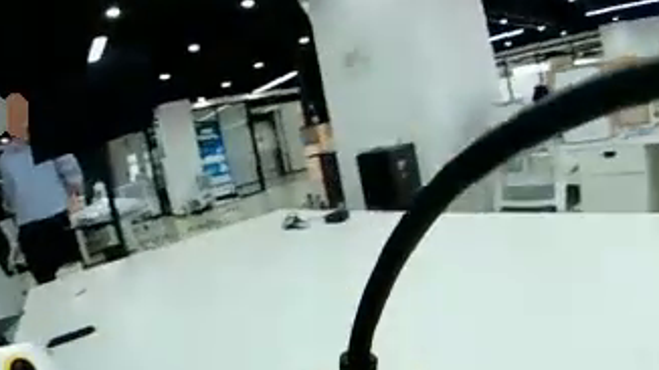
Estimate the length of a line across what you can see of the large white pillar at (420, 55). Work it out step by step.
Real size: about 139.7 cm
Edges: (322, 75), (487, 42)
Size in the image = sqrt((487 - 322)^2 + (75 - 42)^2) = 168 px
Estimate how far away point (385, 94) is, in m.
3.084
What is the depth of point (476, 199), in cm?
300.1
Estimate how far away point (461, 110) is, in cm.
307.8
